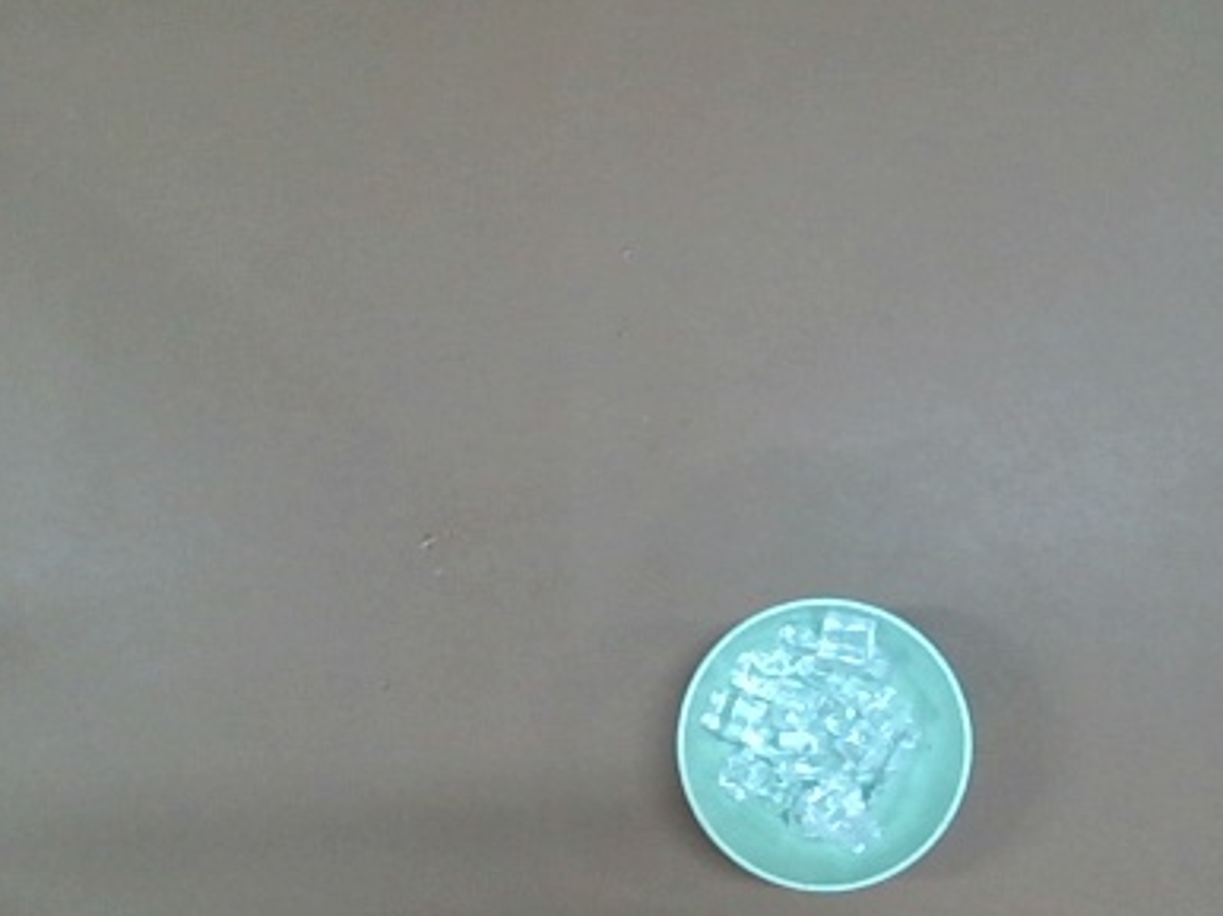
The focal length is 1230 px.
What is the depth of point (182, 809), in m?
0.63
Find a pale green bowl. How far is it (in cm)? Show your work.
Position in the image: (920, 793)
Edge pixels: (679, 746), (971, 746)
Apparent size = 971 - 679 = 292 px
Real size: about 13.6 cm
Distance from the camera = focal length * real size / apparent size = 1230 * 13.6 / 292 = 57.3 cm
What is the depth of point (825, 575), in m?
0.61
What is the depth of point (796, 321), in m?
0.61
